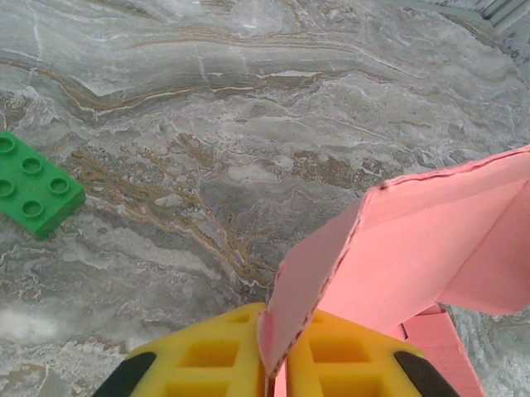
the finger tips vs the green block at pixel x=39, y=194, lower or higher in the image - lower
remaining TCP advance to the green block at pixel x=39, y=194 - 8 centimeters
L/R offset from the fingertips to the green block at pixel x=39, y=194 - left 12 centimeters
